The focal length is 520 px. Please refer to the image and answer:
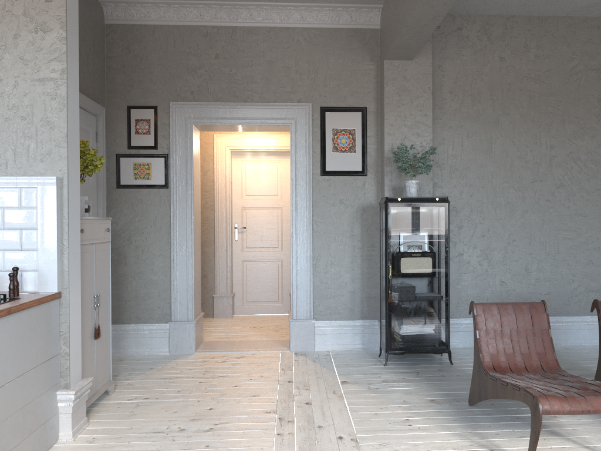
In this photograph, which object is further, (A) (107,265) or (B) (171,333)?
(B) (171,333)

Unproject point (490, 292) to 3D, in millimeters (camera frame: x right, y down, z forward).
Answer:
(1671, 665, 5189)

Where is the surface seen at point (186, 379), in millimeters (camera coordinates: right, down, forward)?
(-1088, 1227, 4140)

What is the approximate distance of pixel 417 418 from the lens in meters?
3.29

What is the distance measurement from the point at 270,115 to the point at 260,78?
373 mm

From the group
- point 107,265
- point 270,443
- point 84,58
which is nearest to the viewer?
point 270,443

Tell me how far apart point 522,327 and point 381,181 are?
214 centimetres

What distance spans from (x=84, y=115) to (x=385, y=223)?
271 centimetres

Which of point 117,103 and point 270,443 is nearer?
point 270,443

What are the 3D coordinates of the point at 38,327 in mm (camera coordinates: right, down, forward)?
(-1506, 539, 2751)

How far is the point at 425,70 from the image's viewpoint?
16.2ft

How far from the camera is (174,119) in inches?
195

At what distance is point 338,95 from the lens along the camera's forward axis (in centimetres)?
508

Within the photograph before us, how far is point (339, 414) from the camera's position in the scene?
11.1 feet

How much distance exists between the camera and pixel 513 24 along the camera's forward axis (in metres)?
5.19

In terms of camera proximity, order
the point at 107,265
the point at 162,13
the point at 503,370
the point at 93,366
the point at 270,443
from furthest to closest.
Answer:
the point at 162,13 → the point at 107,265 → the point at 93,366 → the point at 503,370 → the point at 270,443

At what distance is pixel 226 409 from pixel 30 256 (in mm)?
1552

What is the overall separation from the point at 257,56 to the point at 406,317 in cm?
283

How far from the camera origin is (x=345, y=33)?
5081 millimetres

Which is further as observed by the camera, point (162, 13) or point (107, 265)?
point (162, 13)

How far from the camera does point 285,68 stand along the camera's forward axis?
5.05 meters

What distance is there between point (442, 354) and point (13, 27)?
4.15m

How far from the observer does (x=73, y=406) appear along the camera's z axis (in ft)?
9.85
